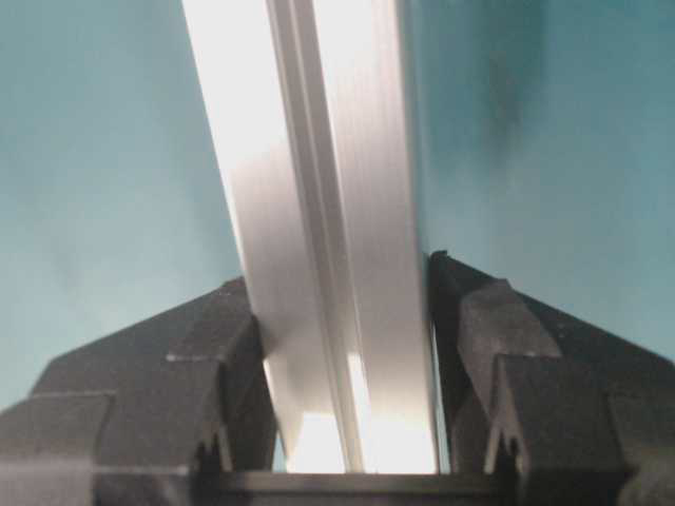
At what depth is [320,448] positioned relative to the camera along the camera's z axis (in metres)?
0.13

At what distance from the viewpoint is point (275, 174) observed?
10.4 cm

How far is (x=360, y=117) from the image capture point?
0.327 feet

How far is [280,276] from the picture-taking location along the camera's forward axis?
0.365ft

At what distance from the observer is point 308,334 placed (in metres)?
0.12

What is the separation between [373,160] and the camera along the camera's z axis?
0.10 meters

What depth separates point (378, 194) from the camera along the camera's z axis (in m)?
0.10

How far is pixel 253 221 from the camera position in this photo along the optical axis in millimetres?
107

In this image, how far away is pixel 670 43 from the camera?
19.8cm
